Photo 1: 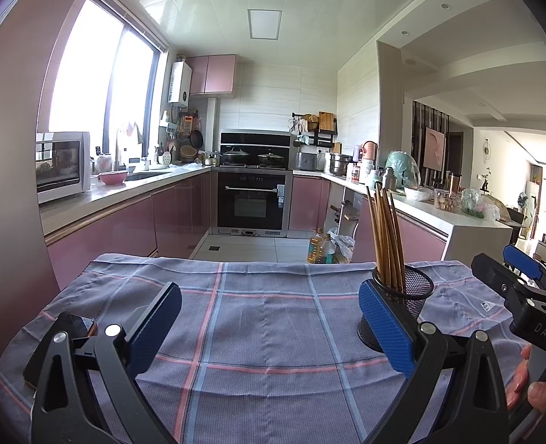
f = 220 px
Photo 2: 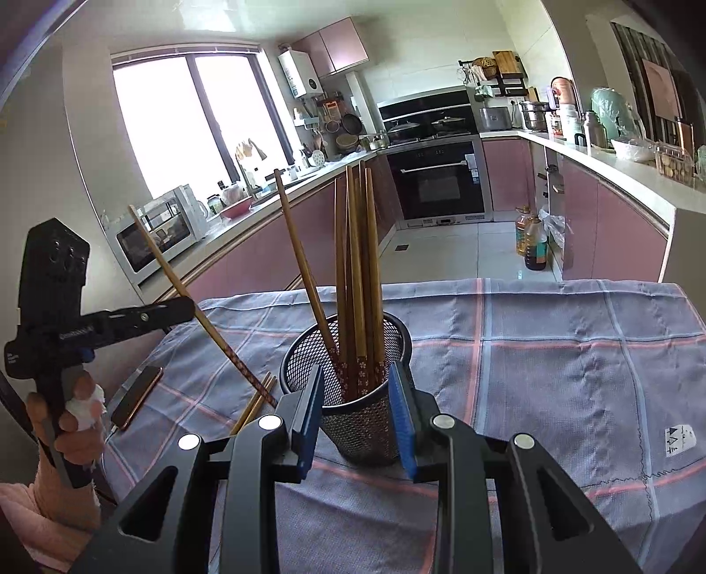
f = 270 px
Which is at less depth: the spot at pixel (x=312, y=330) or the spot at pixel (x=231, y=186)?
spot at pixel (x=312, y=330)
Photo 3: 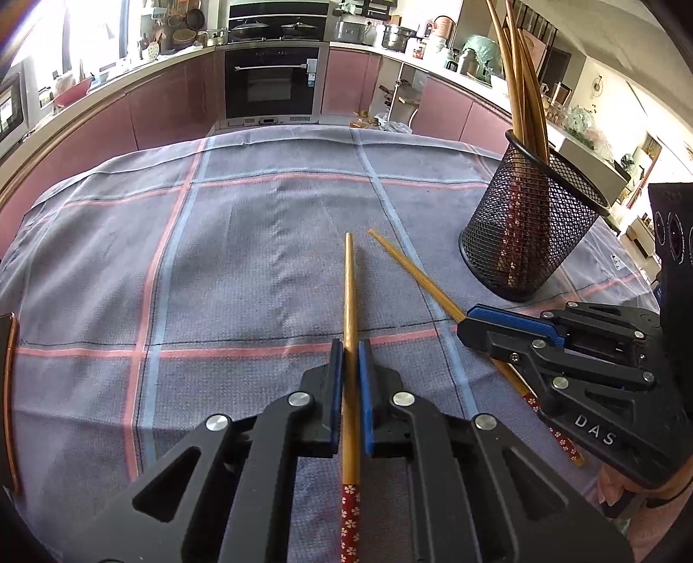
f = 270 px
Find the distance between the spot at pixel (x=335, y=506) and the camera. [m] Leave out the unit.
0.08
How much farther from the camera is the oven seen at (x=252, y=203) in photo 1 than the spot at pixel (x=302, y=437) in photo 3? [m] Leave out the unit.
2.43
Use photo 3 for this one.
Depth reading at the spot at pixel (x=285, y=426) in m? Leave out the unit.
0.07
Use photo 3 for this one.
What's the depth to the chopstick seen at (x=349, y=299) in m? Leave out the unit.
0.14
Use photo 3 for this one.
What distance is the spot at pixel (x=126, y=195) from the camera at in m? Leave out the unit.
0.17
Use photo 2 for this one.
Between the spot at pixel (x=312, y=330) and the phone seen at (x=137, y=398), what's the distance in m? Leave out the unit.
0.41
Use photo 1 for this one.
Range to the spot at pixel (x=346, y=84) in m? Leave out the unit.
2.30
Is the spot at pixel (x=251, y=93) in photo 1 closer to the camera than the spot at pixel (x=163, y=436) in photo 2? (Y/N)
N
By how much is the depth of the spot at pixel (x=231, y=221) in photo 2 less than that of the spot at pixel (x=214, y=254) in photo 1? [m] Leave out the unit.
0.99
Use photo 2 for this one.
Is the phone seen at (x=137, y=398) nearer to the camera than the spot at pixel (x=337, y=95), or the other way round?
phone seen at (x=137, y=398)
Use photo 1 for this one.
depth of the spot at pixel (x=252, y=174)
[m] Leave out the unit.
2.40
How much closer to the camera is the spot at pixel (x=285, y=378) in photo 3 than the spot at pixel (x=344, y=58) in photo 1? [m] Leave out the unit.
1.96
